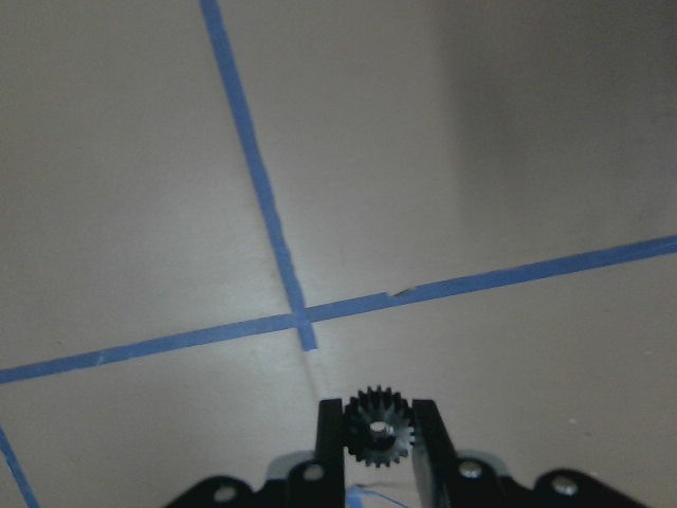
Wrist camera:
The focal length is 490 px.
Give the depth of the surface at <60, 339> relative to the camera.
320 mm.

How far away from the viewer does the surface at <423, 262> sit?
280 mm.

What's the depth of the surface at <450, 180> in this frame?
266 mm.

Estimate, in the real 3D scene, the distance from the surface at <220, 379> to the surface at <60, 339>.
108 mm.

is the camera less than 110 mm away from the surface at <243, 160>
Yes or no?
No.

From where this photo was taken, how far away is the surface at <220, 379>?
315 mm.

